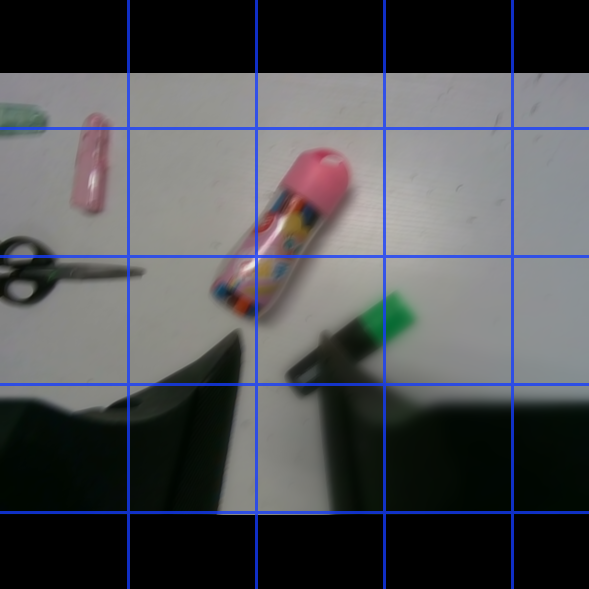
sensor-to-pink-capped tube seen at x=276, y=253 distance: 25.0 centimeters
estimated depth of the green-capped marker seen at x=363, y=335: 26.1 centimeters
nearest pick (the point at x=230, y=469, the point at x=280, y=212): the point at x=280, y=212
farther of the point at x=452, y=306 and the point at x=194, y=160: the point at x=194, y=160
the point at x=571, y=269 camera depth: 24.3 centimeters
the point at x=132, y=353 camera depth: 32.4 centimeters
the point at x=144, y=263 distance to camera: 31.9 centimeters
